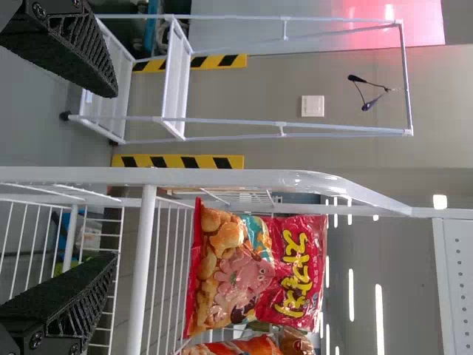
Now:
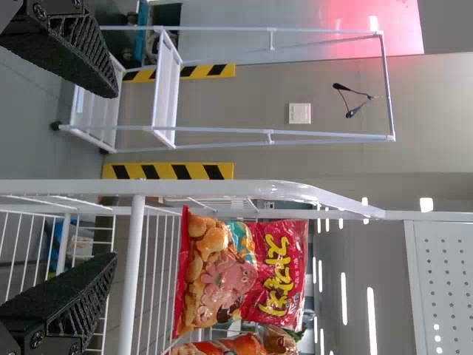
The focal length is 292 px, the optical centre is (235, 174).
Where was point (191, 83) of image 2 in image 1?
[201, 74]
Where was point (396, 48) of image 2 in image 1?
[414, 38]
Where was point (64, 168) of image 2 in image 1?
[73, 159]
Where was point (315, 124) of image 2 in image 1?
[329, 117]
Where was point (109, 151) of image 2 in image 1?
[118, 142]
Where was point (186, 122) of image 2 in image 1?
[196, 114]
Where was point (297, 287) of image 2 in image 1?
[316, 287]
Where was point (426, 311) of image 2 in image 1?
[455, 317]
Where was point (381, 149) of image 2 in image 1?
[397, 143]
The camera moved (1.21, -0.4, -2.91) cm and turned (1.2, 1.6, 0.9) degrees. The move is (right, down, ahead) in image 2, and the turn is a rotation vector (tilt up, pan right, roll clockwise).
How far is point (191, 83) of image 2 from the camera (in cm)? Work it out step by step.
Match in image 1: (201, 74)
Lens distortion: small
With the camera's turn undone = (201, 74) rotated by (-1.2, -1.6, -0.9) degrees = (191, 81)
Shift in y = 81 - 83 = -2 px, too small to triangulate
Depth ≈ 178.8 cm
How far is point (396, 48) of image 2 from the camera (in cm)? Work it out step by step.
Match in image 1: (414, 38)
Lens distortion: small
With the camera's turn undone = (414, 38) rotated by (-1.2, -1.6, -0.9) degrees = (399, 45)
Shift in x = 399 - 396 = 3 px, too small to triangulate
Depth ≈ 169.5 cm
